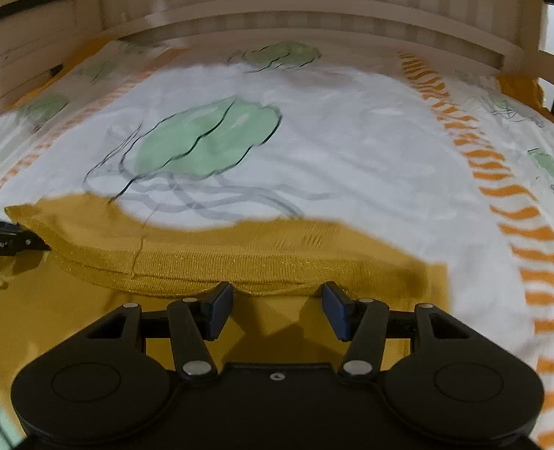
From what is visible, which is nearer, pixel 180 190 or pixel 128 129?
pixel 180 190

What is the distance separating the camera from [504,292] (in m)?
0.15

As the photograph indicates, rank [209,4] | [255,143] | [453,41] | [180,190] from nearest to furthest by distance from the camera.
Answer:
[180,190], [255,143], [453,41], [209,4]

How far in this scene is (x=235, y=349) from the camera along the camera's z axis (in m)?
0.14

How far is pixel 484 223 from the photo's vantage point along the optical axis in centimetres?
20.2

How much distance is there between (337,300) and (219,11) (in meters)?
1.11

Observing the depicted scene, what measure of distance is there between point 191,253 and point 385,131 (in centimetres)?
30.1

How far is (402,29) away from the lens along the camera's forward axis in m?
0.72

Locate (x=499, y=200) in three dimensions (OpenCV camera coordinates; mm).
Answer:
(246, -27, 225)

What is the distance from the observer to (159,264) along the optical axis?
16.4 cm

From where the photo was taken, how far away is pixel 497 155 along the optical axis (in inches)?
11.74

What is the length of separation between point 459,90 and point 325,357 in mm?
686

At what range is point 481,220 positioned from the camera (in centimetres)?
20.5

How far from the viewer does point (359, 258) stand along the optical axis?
15.2 centimetres

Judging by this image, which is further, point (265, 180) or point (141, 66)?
point (141, 66)

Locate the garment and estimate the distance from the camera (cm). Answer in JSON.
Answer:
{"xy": [239, 263], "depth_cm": 15.9}

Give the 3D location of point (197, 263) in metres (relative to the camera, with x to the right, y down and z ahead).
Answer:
(-0.049, 0.024, 0.161)

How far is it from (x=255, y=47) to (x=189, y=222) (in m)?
0.79
